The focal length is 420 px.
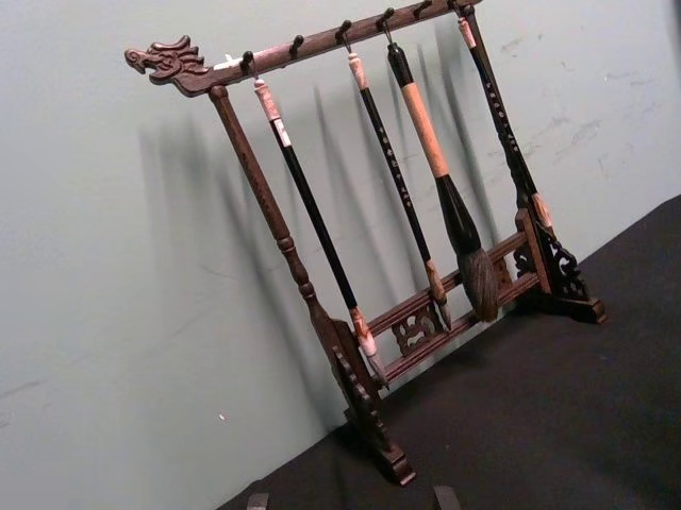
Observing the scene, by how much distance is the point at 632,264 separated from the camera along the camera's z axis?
498mm

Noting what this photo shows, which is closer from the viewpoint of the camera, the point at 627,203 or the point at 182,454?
the point at 182,454

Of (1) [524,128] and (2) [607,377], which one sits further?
(1) [524,128]

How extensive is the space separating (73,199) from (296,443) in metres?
0.339

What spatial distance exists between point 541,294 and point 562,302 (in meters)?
0.026

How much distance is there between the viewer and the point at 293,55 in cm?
35.3

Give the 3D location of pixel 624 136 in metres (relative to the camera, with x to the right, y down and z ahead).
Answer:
(0.411, -0.164, 0.606)

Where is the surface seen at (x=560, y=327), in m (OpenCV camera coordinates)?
(0.233, 0.085, 0.445)

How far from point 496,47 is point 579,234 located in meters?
0.278

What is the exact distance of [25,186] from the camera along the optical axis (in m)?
0.382

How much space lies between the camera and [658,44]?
0.620 metres

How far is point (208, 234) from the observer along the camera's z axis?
43.3 cm

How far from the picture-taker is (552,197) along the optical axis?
22.24 inches

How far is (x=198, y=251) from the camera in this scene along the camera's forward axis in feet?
1.413

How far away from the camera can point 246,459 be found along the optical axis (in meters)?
0.443

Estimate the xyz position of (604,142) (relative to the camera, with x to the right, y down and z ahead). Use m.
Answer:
(0.375, -0.151, 0.593)

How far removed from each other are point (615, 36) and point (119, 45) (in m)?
0.642

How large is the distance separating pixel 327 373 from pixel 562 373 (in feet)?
0.781

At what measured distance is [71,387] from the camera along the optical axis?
1.310 ft

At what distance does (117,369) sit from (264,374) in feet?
0.474

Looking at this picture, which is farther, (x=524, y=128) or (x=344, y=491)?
(x=524, y=128)
